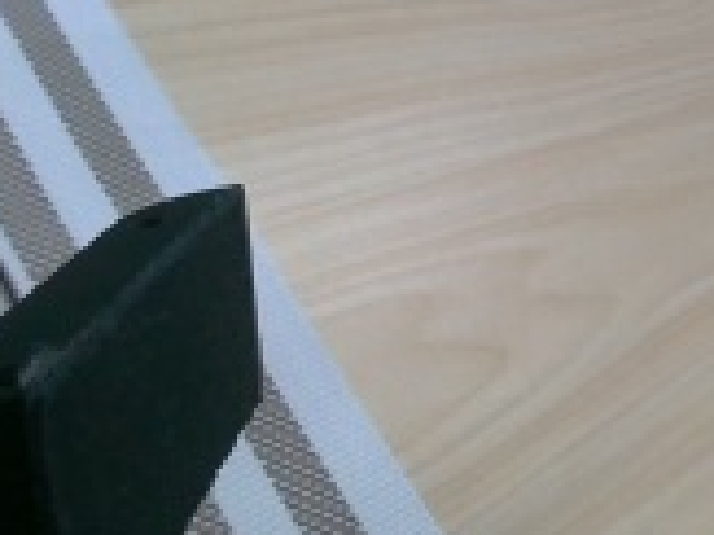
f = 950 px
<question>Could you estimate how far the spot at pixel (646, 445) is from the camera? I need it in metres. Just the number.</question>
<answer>0.237</answer>
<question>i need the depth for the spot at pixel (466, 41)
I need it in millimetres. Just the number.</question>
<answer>307</answer>
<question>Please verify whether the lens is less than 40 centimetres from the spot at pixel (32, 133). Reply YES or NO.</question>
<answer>YES.</answer>
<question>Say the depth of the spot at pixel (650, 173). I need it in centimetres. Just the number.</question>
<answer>29.7</answer>
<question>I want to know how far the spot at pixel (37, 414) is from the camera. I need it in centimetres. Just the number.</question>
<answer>6.8</answer>
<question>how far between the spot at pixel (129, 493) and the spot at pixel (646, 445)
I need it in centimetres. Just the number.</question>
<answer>18.3</answer>
